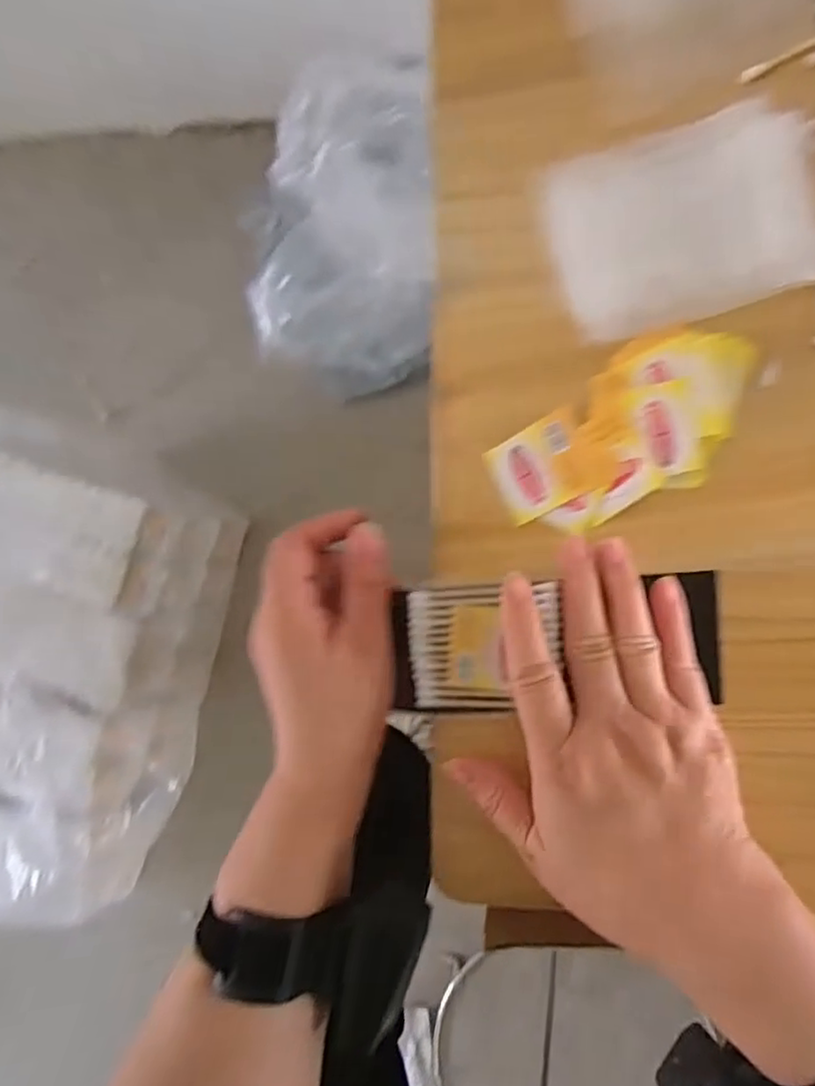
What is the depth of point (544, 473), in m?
0.31
